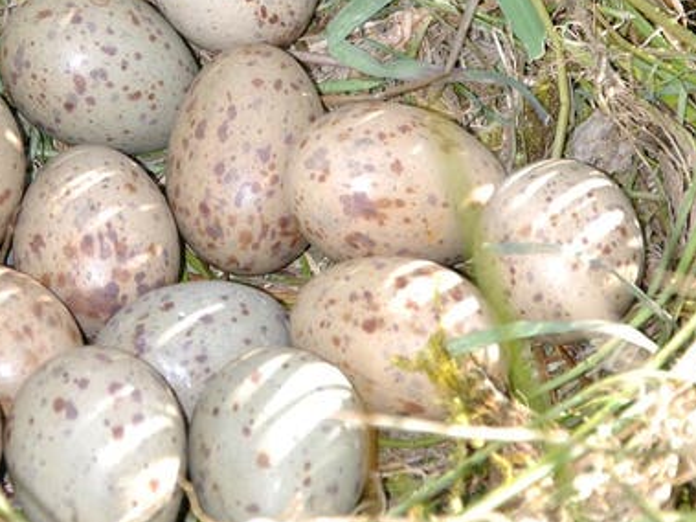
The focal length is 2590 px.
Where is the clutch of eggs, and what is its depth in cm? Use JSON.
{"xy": [114, 247], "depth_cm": 47.8}
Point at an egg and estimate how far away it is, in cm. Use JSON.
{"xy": [241, 158], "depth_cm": 48.0}
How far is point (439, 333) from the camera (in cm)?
44.6
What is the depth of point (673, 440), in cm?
41.3
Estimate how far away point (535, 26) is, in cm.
48.2
